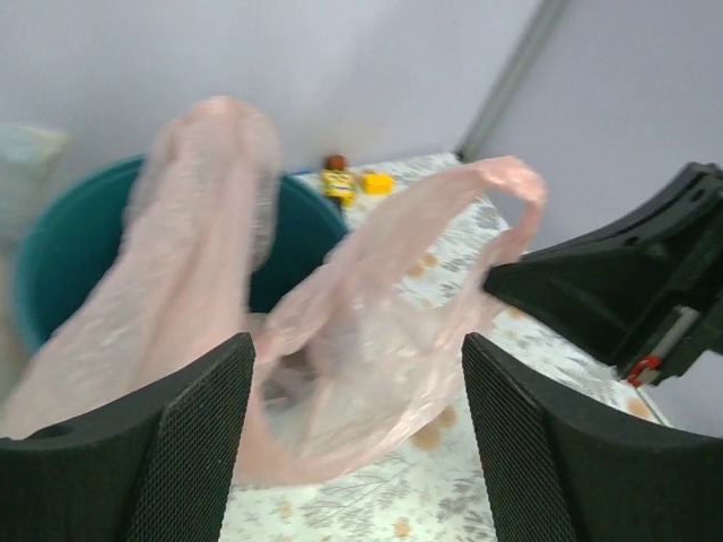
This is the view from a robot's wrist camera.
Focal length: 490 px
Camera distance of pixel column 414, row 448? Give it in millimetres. 605 millimetres
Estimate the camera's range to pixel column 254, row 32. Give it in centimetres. 59.5 centimetres
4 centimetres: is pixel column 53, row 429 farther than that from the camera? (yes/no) yes
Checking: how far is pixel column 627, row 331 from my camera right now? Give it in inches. 9.4 inches
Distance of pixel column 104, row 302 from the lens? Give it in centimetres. 25.8 centimetres
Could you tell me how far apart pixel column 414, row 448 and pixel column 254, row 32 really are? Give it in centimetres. 55.1 centimetres
